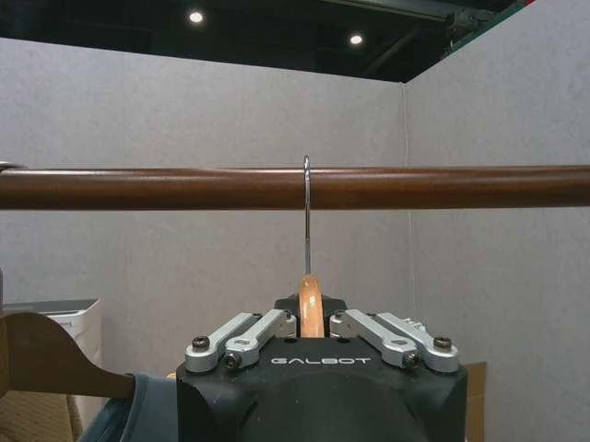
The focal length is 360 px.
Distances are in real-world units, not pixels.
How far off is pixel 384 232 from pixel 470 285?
0.544 meters

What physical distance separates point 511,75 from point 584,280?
0.814 m

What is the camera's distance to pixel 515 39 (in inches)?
54.77

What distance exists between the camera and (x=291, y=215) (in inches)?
72.64

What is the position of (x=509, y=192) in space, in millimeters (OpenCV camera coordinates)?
(121, -17, 199)

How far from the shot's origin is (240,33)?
4919 mm

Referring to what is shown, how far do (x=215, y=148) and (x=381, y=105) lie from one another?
0.976 m

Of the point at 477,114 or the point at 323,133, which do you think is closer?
the point at 477,114

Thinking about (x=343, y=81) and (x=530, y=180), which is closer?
(x=530, y=180)

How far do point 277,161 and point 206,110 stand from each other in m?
0.428

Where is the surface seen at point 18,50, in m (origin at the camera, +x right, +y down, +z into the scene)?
(-1.189, -0.758, 1.567)

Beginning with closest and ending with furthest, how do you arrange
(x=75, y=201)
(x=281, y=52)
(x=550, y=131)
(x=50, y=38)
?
(x=75, y=201)
(x=550, y=131)
(x=50, y=38)
(x=281, y=52)

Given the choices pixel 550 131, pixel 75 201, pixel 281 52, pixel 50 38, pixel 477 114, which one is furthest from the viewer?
pixel 281 52

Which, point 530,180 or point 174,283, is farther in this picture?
point 174,283

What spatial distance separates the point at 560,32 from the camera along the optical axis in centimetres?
122.1

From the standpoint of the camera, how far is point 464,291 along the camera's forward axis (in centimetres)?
167.3

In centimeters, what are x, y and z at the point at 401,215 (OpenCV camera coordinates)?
(62.9, -4.1, 204.8)

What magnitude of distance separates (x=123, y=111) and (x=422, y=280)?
1743mm

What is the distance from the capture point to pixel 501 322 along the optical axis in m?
1.471

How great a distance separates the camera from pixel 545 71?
127.5 cm

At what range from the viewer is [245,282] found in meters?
1.807

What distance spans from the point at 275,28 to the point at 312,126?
3.848m

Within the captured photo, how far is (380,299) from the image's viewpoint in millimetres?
2006
